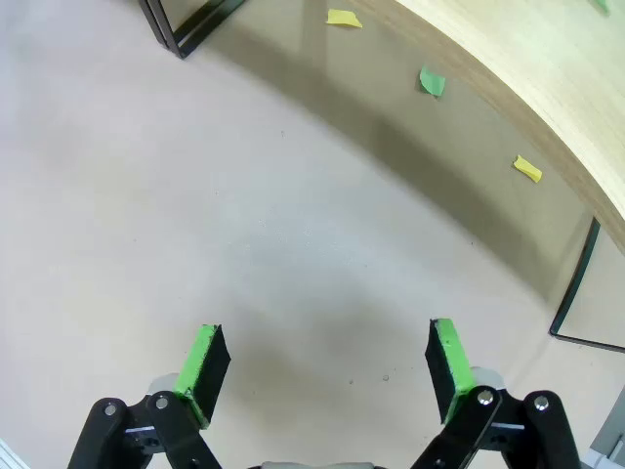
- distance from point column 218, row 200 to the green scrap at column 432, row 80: 20 centimetres
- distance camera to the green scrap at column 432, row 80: 26 centimetres
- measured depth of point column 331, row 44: 26 centimetres
